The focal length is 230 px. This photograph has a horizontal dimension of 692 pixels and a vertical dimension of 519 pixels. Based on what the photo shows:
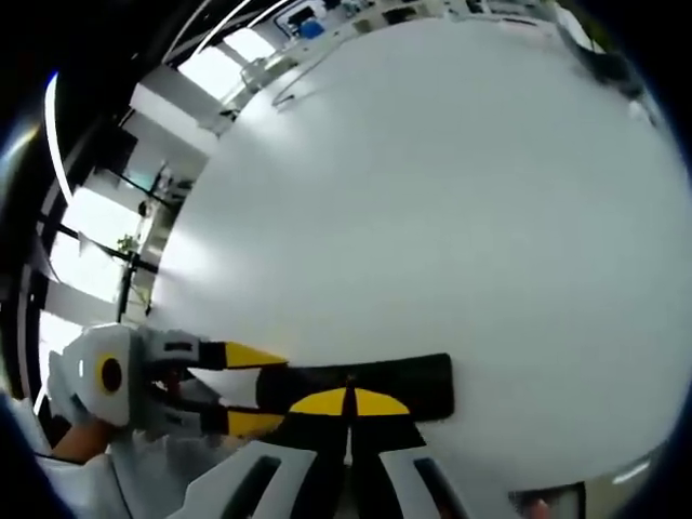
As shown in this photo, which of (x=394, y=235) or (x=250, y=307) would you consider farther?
(x=250, y=307)

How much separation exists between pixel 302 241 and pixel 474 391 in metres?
0.18

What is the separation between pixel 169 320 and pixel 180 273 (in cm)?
10.4

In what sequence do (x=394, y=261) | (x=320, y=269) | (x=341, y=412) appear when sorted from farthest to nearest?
(x=320, y=269) → (x=394, y=261) → (x=341, y=412)

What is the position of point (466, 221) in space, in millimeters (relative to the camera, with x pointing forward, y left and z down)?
(136, -80, -40)

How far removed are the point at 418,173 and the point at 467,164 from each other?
0.04 meters

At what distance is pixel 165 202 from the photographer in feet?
4.41

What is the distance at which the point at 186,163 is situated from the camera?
121.81 inches

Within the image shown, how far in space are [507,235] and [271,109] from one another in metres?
0.64

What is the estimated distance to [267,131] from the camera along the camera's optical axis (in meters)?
0.40

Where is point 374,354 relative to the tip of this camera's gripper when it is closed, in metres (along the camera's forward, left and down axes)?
(0.014, -0.006, -0.007)

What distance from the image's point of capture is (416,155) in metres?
0.17

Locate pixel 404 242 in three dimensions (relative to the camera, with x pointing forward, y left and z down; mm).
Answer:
(156, -40, -26)

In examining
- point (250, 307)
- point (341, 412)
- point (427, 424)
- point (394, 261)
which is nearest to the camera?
point (341, 412)

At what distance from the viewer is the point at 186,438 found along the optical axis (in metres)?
0.11

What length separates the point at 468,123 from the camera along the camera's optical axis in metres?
0.15

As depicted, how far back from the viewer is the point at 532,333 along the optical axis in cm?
9.5

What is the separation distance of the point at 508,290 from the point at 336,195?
167 millimetres

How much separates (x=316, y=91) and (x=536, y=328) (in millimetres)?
535

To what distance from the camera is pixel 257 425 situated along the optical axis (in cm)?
13.4

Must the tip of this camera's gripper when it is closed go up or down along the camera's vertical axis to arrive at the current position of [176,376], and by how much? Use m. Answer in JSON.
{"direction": "down", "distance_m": 0.028}

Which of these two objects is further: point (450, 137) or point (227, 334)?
point (227, 334)

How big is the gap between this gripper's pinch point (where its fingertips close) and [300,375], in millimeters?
49

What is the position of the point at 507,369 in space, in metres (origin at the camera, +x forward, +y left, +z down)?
(0.097, -0.089, 0.050)

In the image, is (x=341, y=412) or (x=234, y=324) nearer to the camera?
(x=341, y=412)

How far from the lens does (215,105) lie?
2.86 metres

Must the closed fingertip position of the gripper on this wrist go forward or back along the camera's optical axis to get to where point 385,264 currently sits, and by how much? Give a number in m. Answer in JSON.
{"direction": "forward", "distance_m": 0.030}
